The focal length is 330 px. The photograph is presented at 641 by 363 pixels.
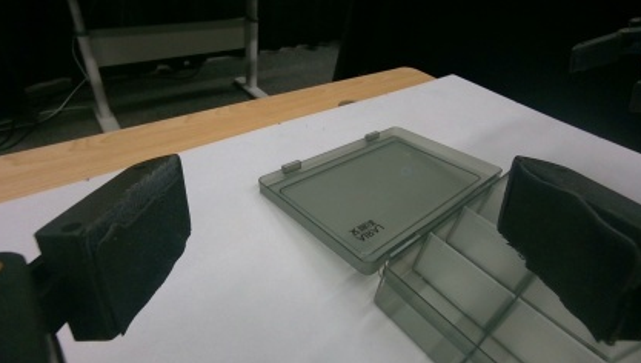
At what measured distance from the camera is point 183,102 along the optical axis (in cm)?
171.2

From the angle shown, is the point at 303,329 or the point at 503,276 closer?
the point at 303,329

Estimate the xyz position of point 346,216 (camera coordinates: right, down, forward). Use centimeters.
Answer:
(2.3, 3.0, 28.8)

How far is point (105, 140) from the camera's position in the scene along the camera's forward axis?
0.357m

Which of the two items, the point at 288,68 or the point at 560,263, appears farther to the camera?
the point at 288,68

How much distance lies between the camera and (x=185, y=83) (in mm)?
1883

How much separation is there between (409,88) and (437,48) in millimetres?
671

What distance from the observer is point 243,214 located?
277 mm

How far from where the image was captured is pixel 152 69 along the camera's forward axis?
194.0cm

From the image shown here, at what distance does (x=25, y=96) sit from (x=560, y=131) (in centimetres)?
175.9

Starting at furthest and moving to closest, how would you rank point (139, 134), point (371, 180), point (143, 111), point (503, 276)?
1. point (143, 111)
2. point (139, 134)
3. point (371, 180)
4. point (503, 276)

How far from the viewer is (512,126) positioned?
49.3cm

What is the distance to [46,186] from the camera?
29.3cm

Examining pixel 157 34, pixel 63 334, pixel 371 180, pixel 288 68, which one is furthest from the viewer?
pixel 288 68

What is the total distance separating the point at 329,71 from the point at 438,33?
131.5 cm

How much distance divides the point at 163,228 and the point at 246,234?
183 mm

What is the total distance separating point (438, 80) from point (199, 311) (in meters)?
0.555

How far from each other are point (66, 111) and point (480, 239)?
1786mm

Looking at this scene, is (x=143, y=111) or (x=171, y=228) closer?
(x=171, y=228)

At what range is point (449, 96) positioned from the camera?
55.0cm

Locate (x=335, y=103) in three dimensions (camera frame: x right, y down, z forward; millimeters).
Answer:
(23, -117, 505)

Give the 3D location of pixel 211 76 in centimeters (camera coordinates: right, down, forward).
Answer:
(-65.7, -63.5, 200.9)

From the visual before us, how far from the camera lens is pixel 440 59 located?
3.617ft
